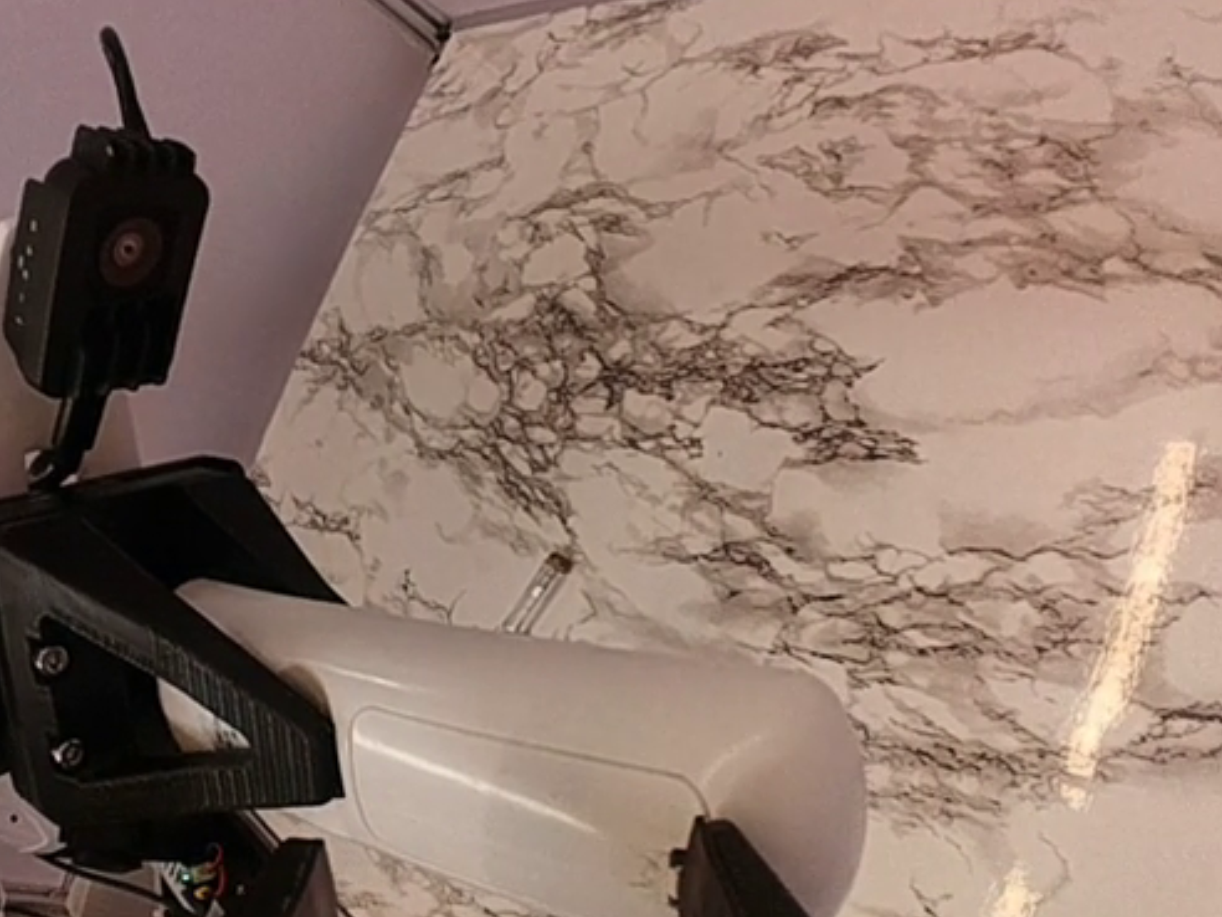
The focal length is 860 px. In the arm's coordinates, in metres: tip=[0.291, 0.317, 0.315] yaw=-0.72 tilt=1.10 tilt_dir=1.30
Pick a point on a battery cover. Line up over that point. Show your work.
Battery cover: at (520, 774)
Spot straight below the gripper: (581, 862)
Offset right in the picture ≈ -0.007 m
Offset up in the picture ≈ 0.013 m
Picture right, in the arm's axes = (cos(yaw), sin(yaw)) = (cos(-0.72), sin(-0.72)) = (0.752, -0.659)
Picture up, in the arm's axes = (-sin(yaw), cos(yaw)) = (0.659, 0.752)
Move = offset right * picture right + offset up * picture up = -0.007 * (0.752, -0.659) + 0.013 * (0.659, 0.752) = (0.003, 0.014) m
Goal = tip + move = (0.291, 0.317) + (0.003, 0.014) = (0.294, 0.331) m
Length of the move = sqrt(0.003^2 + 0.014^2) = 0.014 m
Lined up to begin with (within 0.02 m)? 0.014 < 0.02, so yes
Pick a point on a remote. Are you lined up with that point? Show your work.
Remote: at (545, 724)
Spot straight below the gripper: (581, 862)
Offset right in the picture ≈ -0.002 m
Offset up in the picture ≈ 0.019 m
Picture right, in the arm's axes = (cos(yaw), sin(yaw)) = (cos(-0.72), sin(-0.72)) = (0.752, -0.659)
Picture up, in the arm's axes = (-sin(yaw), cos(yaw)) = (0.659, 0.752)
Move = offset right * picture right + offset up * picture up = -0.002 * (0.752, -0.659) + 0.019 * (0.659, 0.752) = (0.011, 0.016) m
Goal = tip + move = (0.291, 0.317) + (0.011, 0.016) = (0.302, 0.333) m
Length of the move = sqrt(0.011^2 + 0.016^2) = 0.019 m
Lined up (within 0.02 m)? 0.019 < 0.02, so yes
